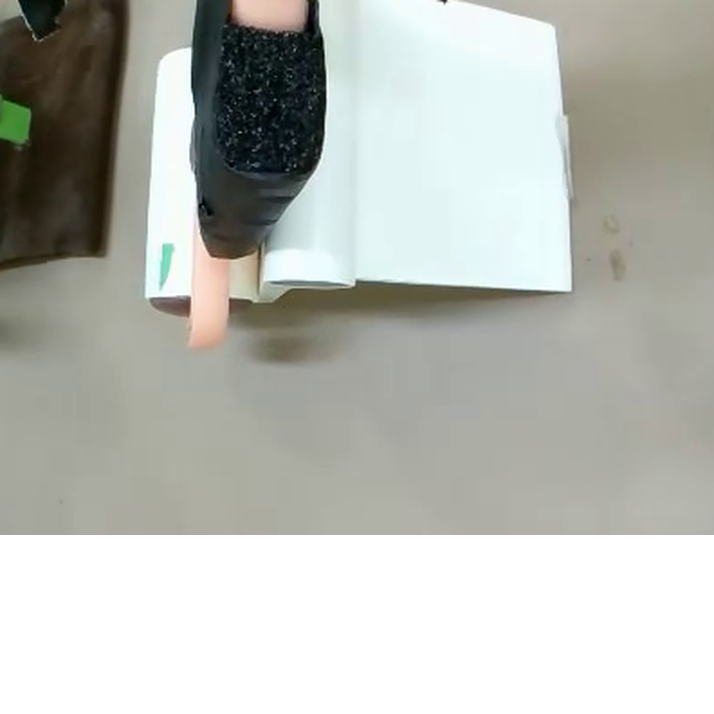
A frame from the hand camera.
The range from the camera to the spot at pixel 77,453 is 321 millimeters.
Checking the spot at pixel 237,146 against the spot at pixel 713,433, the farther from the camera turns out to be the spot at pixel 713,433.
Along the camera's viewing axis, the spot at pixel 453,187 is 209 millimeters out.
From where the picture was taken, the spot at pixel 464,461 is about 234 millimeters away.
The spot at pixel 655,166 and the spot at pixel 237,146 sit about 165 millimeters from each other.
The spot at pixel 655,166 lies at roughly 215 millimeters from the camera.
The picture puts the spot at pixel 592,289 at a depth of 221 millimeters.
